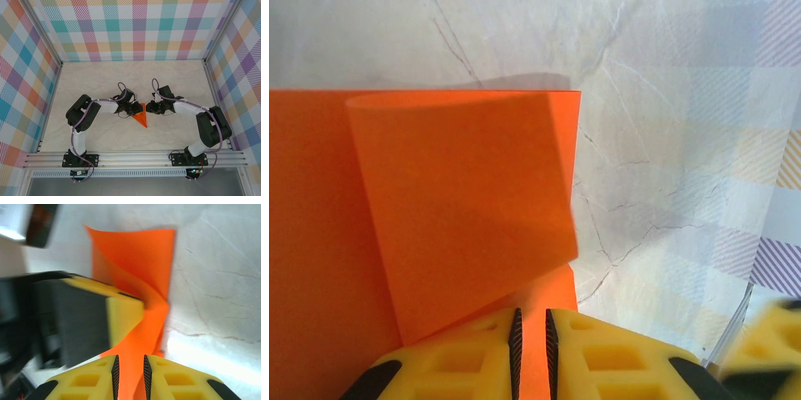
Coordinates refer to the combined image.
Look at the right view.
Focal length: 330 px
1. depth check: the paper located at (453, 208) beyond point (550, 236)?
no
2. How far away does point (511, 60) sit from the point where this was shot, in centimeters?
7.2 cm
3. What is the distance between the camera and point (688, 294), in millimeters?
243 mm
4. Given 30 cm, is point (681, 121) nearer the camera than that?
yes
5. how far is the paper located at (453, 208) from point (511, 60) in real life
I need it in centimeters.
3.5 cm
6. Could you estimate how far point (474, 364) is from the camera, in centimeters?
6.9 cm
